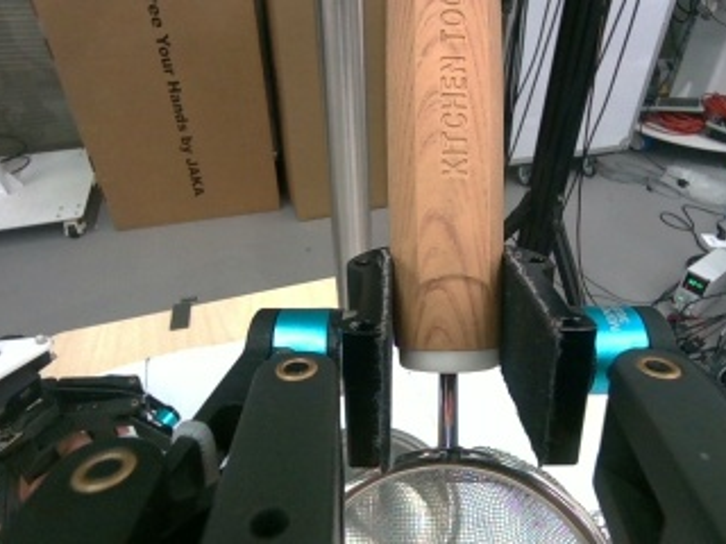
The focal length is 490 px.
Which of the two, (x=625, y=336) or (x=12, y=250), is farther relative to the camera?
(x=12, y=250)

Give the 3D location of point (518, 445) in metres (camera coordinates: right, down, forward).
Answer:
(0.139, 0.154, 0.429)

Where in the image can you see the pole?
(345, 125)

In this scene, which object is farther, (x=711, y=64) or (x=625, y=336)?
(x=711, y=64)

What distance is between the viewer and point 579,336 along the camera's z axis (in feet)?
0.23

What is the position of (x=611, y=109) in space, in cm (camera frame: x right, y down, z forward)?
(118.3, -77.2, 226.2)

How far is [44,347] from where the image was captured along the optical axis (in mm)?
319

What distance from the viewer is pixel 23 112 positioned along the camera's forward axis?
2.28 metres

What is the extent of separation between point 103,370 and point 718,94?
113.49 inches

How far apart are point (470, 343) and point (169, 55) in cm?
180.0

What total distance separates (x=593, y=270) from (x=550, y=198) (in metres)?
0.56

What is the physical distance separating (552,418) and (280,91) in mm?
1786

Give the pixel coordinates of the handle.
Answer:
[445,171]

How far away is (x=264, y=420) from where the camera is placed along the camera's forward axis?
5.9 cm

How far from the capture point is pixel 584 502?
38.7 cm

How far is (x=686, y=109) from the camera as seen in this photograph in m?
2.34

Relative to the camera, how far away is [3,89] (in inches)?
86.84

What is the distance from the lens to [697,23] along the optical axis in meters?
2.35

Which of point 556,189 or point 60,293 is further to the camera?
point 60,293
